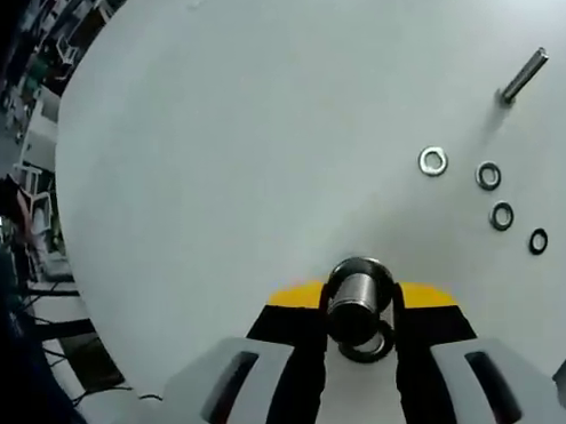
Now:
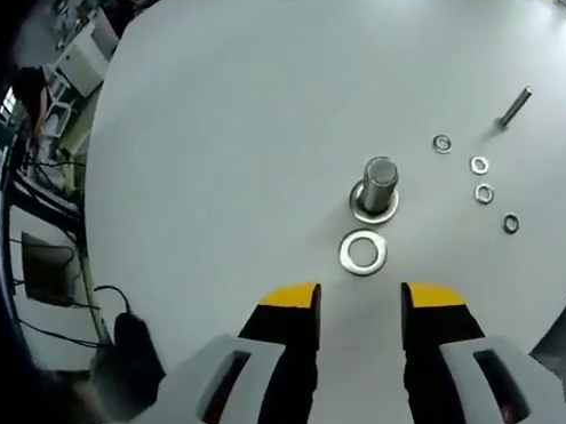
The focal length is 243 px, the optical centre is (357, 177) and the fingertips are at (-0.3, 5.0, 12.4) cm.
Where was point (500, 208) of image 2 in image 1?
[523, 226]
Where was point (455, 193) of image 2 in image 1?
[464, 228]
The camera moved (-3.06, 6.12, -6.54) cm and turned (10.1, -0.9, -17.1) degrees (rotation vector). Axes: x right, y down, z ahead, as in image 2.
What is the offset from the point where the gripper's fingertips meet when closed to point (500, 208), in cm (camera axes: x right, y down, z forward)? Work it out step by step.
Match in image 1: (523, 226)
Lens distortion: too large to triangulate
Depth by eye ≈ 19.1 cm
Right of the camera ≈ 12.9 cm
Down from the camera ≈ 2.9 cm
From the fingertips = (right, down, depth) - fingertips = (12.9, 2.9, 19.1) - (-0.3, 5.0, 12.4) = (13.2, -2.1, 6.7) cm
Between the fingers? no
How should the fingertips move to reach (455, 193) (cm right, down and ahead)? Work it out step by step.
Match in image 1: (464, 228)
Lens distortion: small
Without the rotation = (464, 228) rotated by (-10.1, 0.9, 17.1) degrees = (448, 308)
Shift in y = 308 - 193 = 115 px
Pixels from centre = 308 - 177 = 131 px
Depth = (focal length * move down - pixels from centre * move ahead) / shift = (243 * 6.12 - 131 * (-6.54)) / 115 = (1487.16 - (-856.74)) / 115 = 2343.9 / 115 = 20.4 cm
Right of the camera ≈ 8.8 cm
Down from the camera ≈ 1.5 cm
From the fingertips = (right, down, depth) - fingertips = (8.8, 1.5, 20.4) - (-0.3, 5.0, 12.4) = (9.1, -3.5, 8.0) cm
Between the fingers? no
